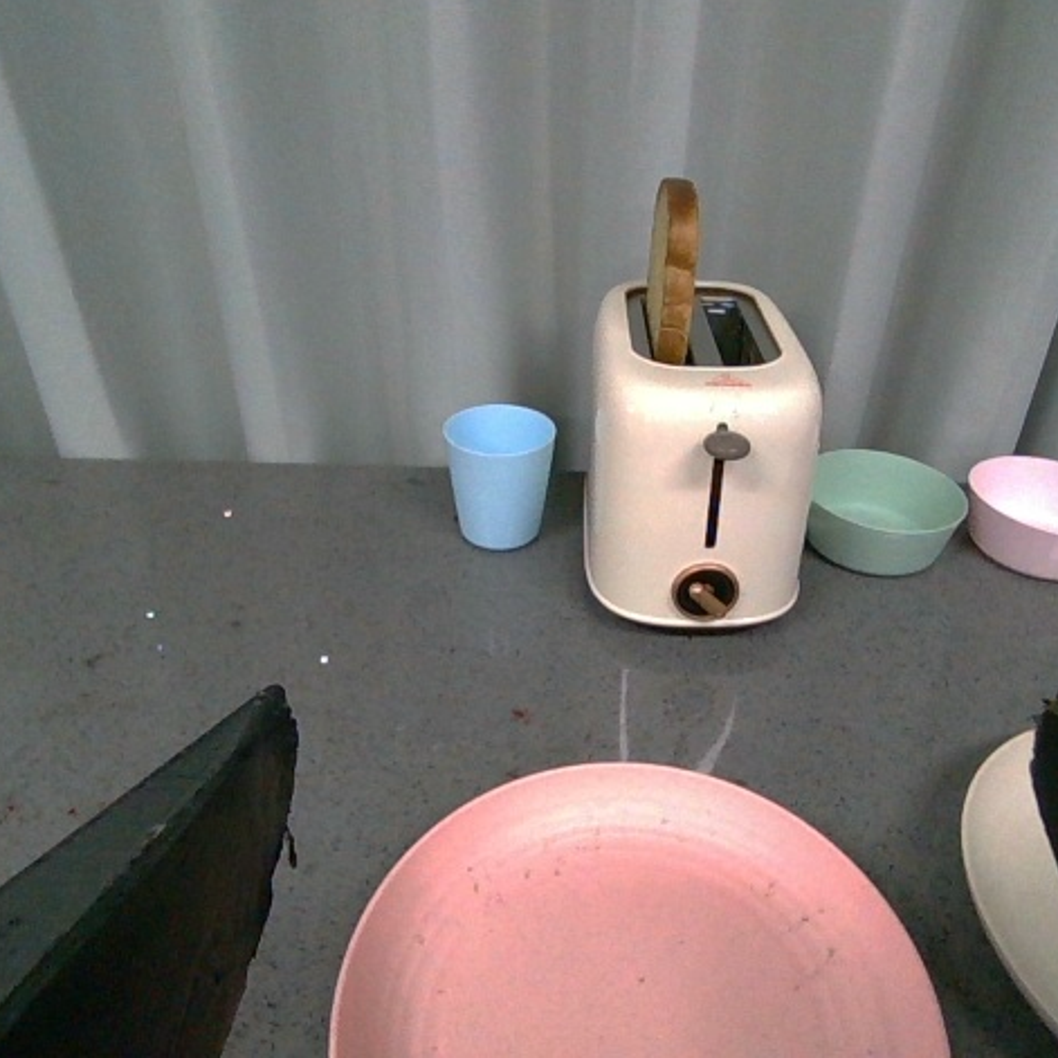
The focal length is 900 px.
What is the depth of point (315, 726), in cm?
48.7
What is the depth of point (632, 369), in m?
0.503
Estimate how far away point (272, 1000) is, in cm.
36.0
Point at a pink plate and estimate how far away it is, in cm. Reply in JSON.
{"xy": [614, 910], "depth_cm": 39.8}
